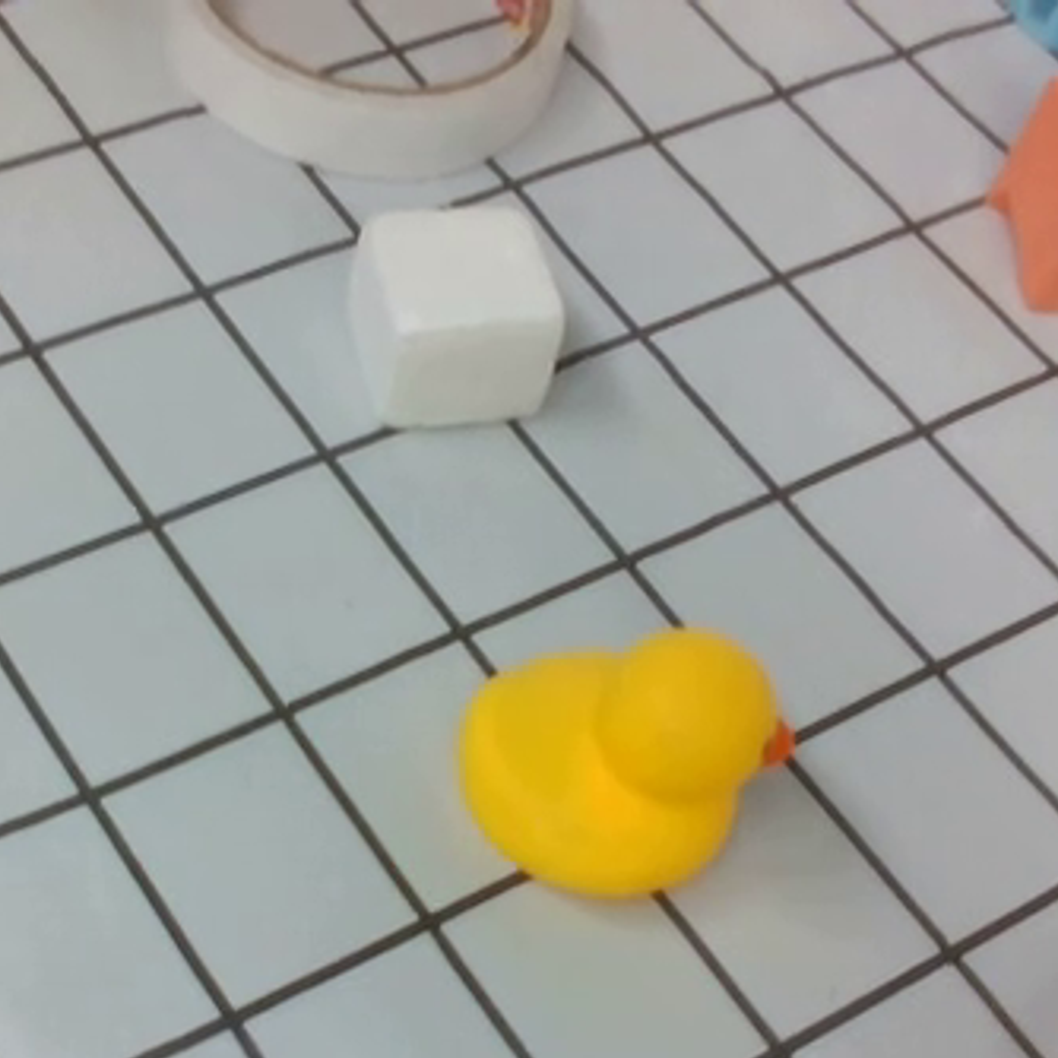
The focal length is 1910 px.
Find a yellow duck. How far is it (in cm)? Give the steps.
Location: (600, 761)
Opposite edges: (469, 803), (791, 733)
Size in the image = sqrt((791 - 469)^2 + (803 - 733)^2) = 330 px
Real size: about 5.7 cm
Distance from the camera = focal length * real size / size in the image = 1910 * 5.7 / 330 = 33.0 cm
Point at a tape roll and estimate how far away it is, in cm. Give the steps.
Location: (334, 125)
Opposite edges: (191, 88), (549, 88)
Size in the image = 549 - 191 = 358 px
Real size: about 8.3 cm
Distance from the camera = focal length * real size / size in the image = 1910 * 8.3 / 358 = 44.3 cm
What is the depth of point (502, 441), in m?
0.40
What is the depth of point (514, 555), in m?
0.39
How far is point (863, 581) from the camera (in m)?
0.40
